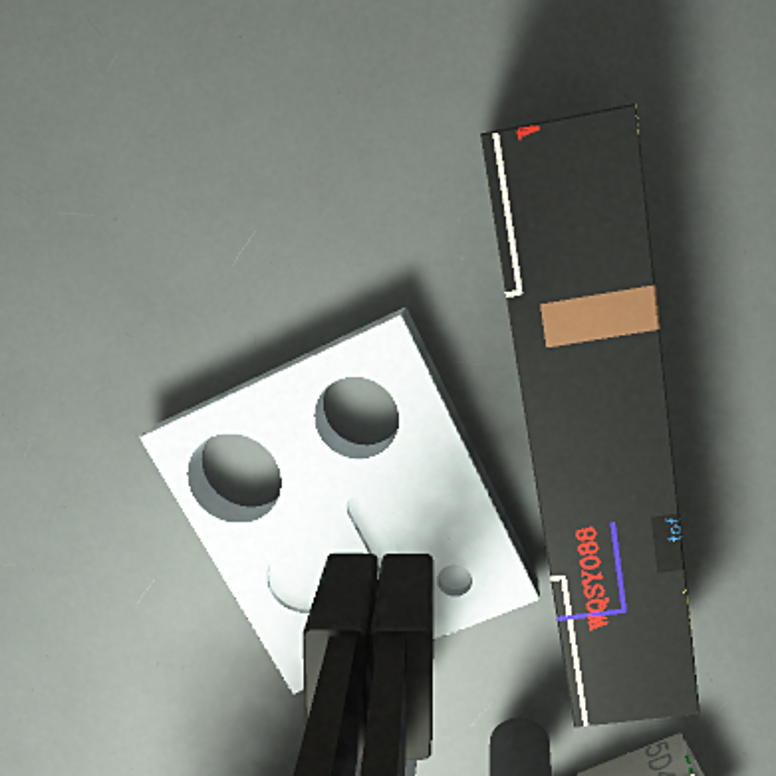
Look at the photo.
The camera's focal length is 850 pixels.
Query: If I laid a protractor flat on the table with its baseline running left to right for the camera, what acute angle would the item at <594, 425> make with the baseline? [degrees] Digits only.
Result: 79
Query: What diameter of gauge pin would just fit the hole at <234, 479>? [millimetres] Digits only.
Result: 43
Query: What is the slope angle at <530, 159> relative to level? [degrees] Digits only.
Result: 0
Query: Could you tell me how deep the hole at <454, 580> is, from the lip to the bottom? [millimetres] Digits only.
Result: 6
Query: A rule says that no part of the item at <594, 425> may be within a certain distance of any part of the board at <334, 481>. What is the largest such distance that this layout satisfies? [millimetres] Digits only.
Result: 7
